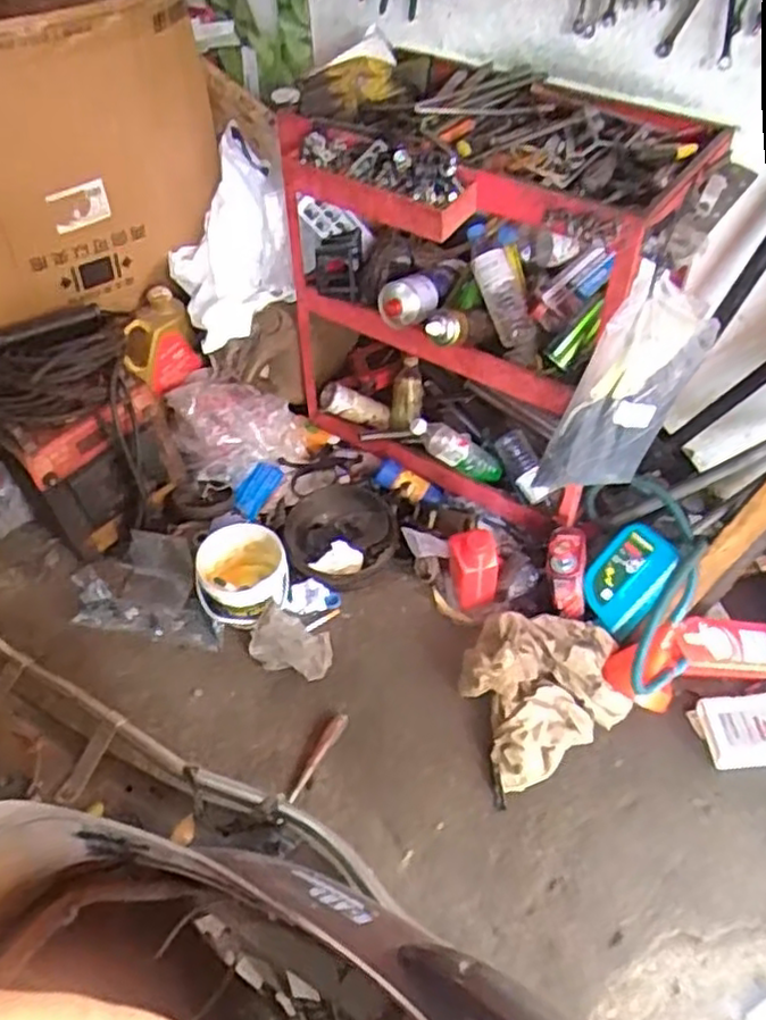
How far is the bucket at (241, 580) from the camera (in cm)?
153.0
